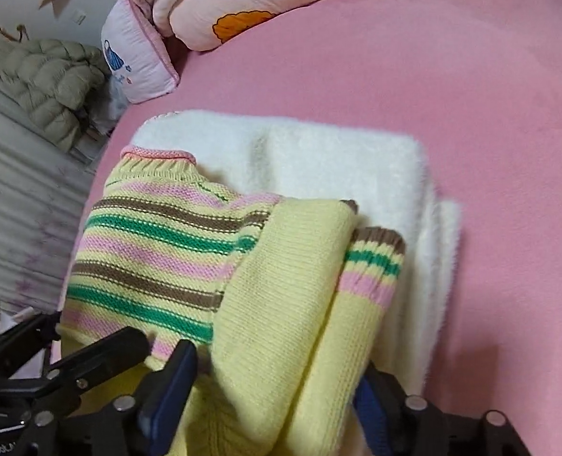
The depth of the spot at pixel (319,189) is 18.8 centimeters.
The camera depth at the spot at pixel (449,253) is 17.1 centimeters.
The spot at pixel (165,117) lies at roughly 28.0 centimeters from the camera.
The spot at pixel (449,253) and the spot at pixel (326,297) are 12.0 centimeters apart.
